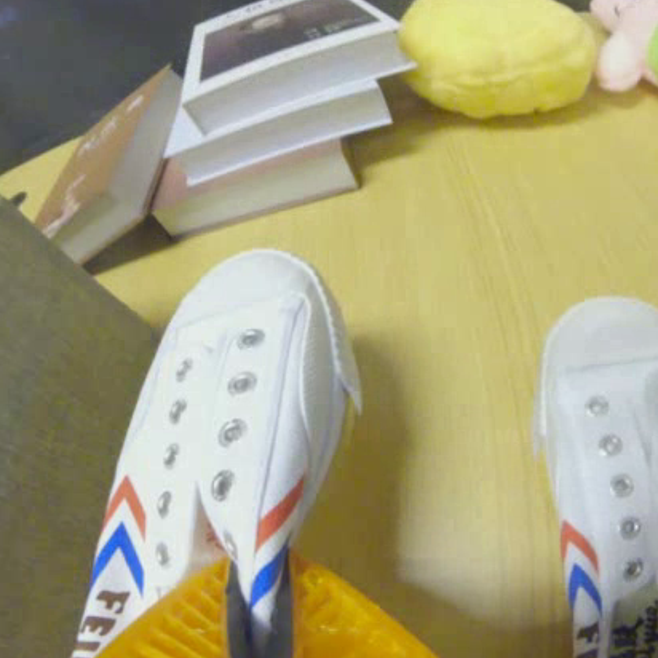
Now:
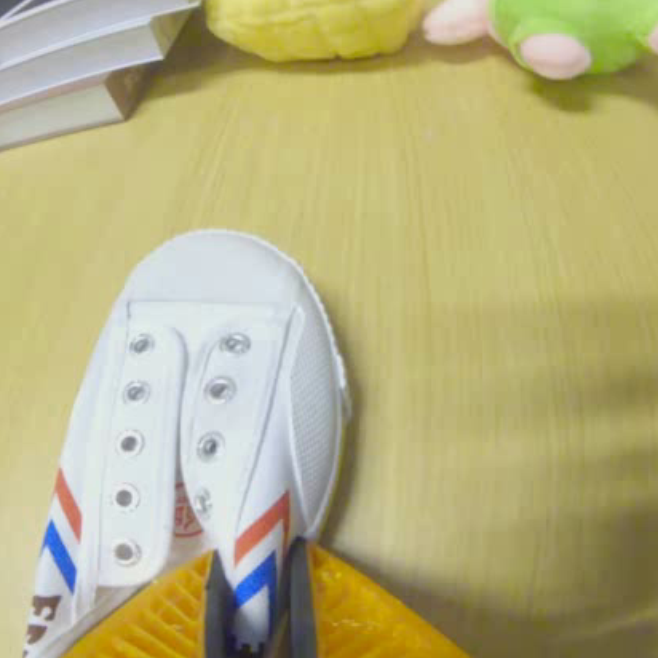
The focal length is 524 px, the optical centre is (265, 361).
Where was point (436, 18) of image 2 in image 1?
[607, 67]
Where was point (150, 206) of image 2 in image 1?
[459, 273]
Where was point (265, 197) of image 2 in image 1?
[568, 255]
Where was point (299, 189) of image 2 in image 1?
[592, 245]
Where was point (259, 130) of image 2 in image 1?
[516, 190]
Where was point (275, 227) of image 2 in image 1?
[594, 283]
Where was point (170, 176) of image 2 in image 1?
[459, 241]
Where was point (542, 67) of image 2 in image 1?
out of view
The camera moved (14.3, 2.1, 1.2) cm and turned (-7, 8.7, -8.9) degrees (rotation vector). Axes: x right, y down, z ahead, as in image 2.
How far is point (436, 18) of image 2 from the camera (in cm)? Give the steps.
Match in image 1: (607, 67)
Lens distortion: too large to triangulate
Depth ≈ 28.2 cm
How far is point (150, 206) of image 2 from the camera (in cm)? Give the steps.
Match in image 1: (459, 273)
Lens distortion: too large to triangulate
Depth ≈ 27.8 cm
